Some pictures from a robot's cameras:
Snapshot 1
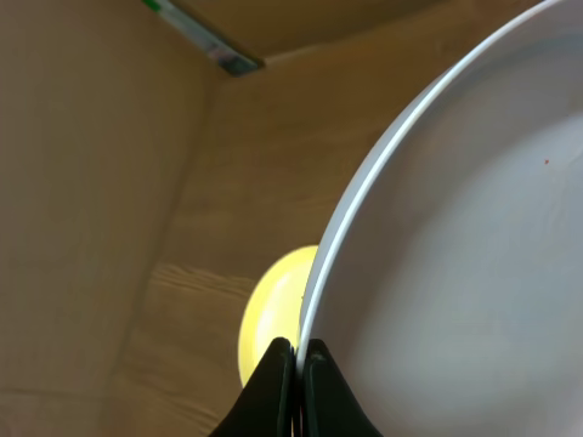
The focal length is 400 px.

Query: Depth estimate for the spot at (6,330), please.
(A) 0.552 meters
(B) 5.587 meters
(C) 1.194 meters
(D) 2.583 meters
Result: (A) 0.552 meters
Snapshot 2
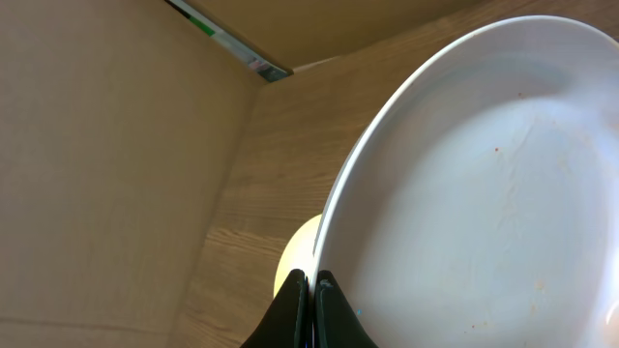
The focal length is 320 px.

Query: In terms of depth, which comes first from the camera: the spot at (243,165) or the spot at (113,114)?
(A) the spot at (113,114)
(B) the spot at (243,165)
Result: (A) the spot at (113,114)
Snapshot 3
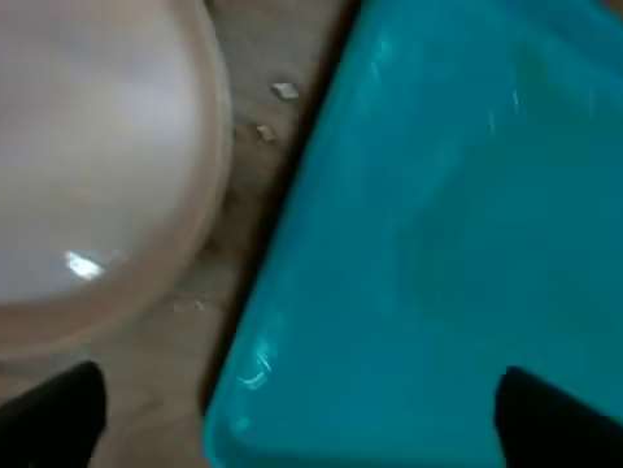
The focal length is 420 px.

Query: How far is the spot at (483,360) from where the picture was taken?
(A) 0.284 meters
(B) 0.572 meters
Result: (A) 0.284 meters
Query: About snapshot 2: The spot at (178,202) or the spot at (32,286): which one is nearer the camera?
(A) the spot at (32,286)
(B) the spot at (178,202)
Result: (A) the spot at (32,286)
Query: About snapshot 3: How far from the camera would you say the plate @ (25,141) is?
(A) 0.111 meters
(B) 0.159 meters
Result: (B) 0.159 meters
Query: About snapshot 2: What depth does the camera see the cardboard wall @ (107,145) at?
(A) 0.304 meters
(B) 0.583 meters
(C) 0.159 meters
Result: (B) 0.583 meters
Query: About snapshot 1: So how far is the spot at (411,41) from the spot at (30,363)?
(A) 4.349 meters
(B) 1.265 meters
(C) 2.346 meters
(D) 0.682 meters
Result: (D) 0.682 meters
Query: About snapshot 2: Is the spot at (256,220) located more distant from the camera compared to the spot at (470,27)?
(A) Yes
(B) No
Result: (A) Yes
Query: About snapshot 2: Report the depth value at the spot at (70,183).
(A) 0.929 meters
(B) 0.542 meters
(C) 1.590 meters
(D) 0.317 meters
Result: (B) 0.542 meters
